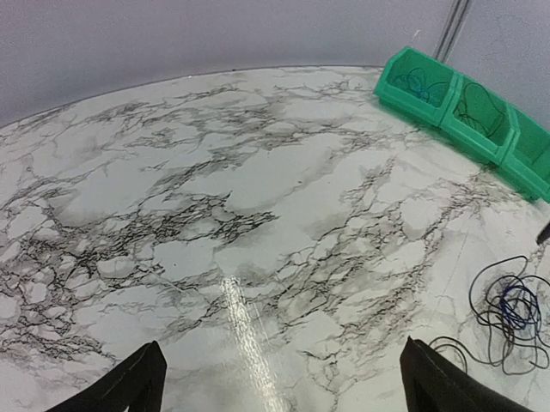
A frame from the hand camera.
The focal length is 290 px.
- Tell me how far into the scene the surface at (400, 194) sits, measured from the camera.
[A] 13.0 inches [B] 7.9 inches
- A
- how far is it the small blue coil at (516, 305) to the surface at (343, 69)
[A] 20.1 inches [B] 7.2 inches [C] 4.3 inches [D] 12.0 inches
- A
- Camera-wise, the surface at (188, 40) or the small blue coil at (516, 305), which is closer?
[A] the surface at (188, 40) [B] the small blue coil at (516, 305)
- B
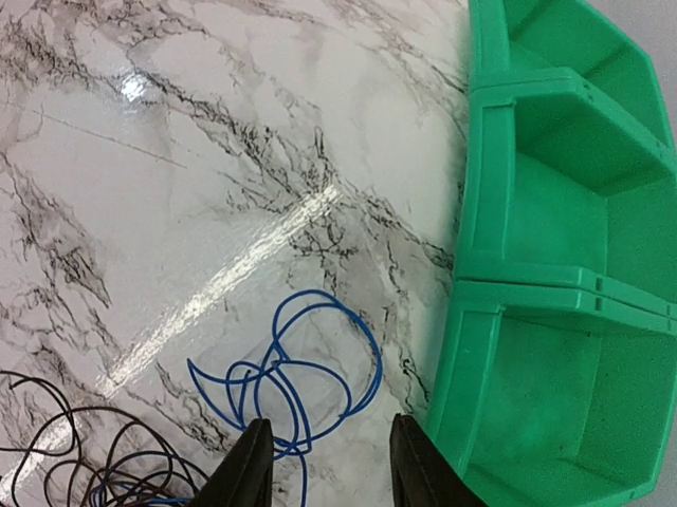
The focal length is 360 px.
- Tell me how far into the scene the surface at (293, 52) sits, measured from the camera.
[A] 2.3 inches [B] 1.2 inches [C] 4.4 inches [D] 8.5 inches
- D
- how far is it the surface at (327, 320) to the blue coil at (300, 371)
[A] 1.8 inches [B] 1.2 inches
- B
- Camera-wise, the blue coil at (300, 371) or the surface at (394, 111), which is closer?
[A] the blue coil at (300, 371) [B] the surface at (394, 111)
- A
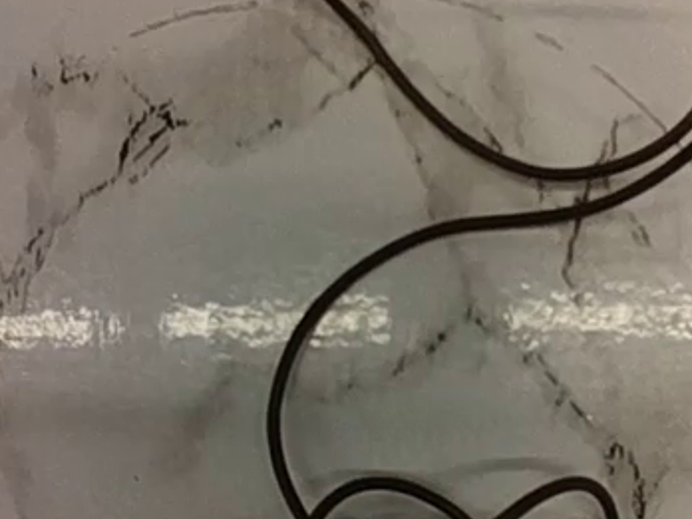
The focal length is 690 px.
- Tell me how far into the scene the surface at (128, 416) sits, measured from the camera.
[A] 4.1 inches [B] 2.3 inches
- A
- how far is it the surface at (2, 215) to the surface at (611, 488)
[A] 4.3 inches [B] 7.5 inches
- A
